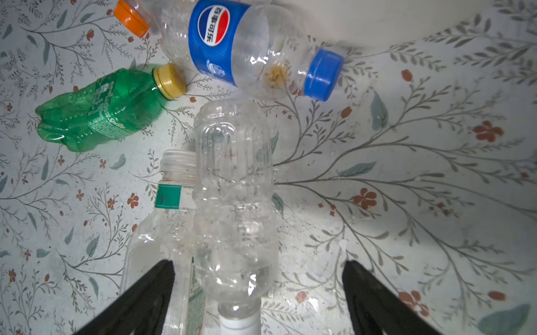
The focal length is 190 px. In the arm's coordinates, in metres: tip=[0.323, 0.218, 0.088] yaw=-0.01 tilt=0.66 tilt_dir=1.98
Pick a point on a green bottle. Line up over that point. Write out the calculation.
Green bottle: pixel (94, 115)
Going straight down, the gripper lands at: (283, 234)
Error right in the picture ≈ -0.174 m
Error up in the picture ≈ 0.106 m
Picture right, in the arm's axes = (cos(yaw), sin(yaw)) = (cos(-0.01), sin(-0.01)) = (1.000, -0.010)
Picture up, in the arm's axes = (-sin(yaw), cos(yaw)) = (0.010, 1.000)
Move = error right × picture right + error up × picture up = -0.174 × (1.000, -0.010) + 0.106 × (0.010, 1.000) = (-0.173, 0.108) m
Goal = tip + move = (0.323, 0.218) + (-0.173, 0.108) = (0.150, 0.326) m
Distance to move = √((-0.173)² + 0.108²) = 0.204 m
Lined up to begin with (within 0.02 m)? 0.204 ≥ 0.02, so no
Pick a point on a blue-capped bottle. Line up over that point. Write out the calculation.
Blue-capped bottle: pixel (245, 43)
Going straight down, the gripper lands at: (283, 234)
Error right in the picture ≈ -0.011 m
Error up in the picture ≈ 0.130 m
Picture right, in the arm's axes = (cos(yaw), sin(yaw)) = (cos(-0.01), sin(-0.01)) = (1.000, -0.010)
Picture up, in the arm's axes = (-sin(yaw), cos(yaw)) = (0.010, 1.000)
Move = error right × picture right + error up × picture up = -0.011 × (1.000, -0.010) + 0.130 × (0.010, 1.000) = (-0.010, 0.130) m
Goal = tip + move = (0.323, 0.218) + (-0.010, 0.130) = (0.313, 0.348) m
Distance to move = √((-0.010)² + 0.130²) = 0.130 m
Lined up to begin with (within 0.02 m)? 0.130 ≥ 0.02, so no
